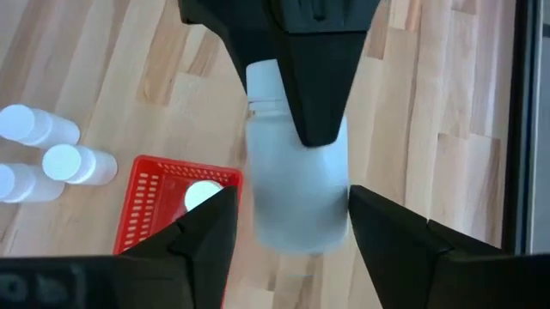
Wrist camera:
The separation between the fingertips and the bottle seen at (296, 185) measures 0.3 in.
